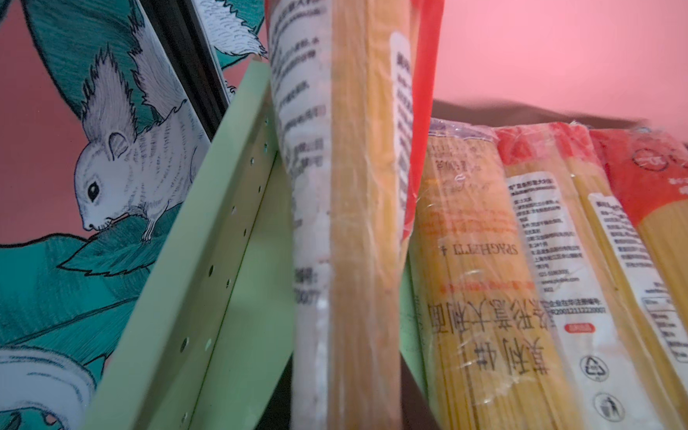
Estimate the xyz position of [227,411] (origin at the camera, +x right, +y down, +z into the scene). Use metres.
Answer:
(-0.060, 0.095, 0.141)

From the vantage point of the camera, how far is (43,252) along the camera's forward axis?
0.205 m

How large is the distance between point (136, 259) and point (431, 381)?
0.327m

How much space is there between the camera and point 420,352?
0.152 m

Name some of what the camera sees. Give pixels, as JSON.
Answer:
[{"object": "pack", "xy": [352, 218]}]

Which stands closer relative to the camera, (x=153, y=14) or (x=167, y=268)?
(x=167, y=268)

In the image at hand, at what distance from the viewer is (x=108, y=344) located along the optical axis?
0.967 ft

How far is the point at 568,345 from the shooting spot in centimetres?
14.3

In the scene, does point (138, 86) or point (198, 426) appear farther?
point (138, 86)

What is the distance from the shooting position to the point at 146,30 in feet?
0.781

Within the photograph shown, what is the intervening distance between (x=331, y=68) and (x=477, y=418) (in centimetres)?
14.8

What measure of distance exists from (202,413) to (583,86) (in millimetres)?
358

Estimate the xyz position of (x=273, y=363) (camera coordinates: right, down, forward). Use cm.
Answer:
(-4.0, 7.7, 15.2)

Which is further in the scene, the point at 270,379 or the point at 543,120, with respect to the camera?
the point at 543,120

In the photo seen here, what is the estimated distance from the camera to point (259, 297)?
0.539ft

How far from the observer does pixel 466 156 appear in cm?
18.0

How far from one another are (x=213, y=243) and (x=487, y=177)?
0.167m

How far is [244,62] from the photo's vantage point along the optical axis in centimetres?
28.3
